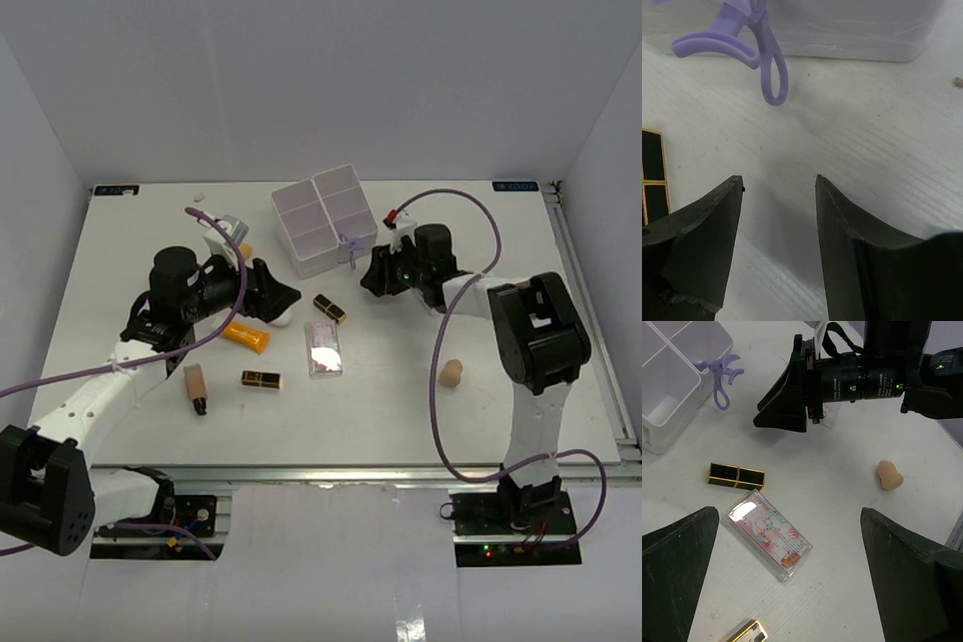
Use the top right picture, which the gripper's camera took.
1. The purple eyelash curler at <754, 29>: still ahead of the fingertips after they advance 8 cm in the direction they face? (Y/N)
N
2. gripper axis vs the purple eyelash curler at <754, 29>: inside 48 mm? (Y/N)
N
